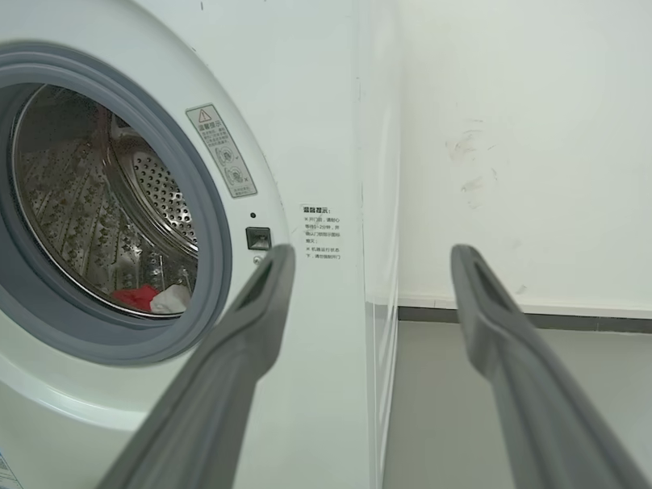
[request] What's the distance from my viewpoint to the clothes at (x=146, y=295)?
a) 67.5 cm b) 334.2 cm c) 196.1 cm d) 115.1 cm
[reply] a)
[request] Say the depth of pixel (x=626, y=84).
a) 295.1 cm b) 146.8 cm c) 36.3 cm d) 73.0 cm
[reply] d)
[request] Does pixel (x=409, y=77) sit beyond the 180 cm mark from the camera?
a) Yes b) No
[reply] b)
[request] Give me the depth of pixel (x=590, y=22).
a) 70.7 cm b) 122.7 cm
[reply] a)
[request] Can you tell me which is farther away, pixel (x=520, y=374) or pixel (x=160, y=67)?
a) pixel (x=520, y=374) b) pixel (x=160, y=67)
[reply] b)
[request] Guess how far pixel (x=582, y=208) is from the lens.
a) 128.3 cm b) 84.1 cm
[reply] b)
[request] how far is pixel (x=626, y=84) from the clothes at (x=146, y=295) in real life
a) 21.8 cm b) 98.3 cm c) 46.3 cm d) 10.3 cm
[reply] b)
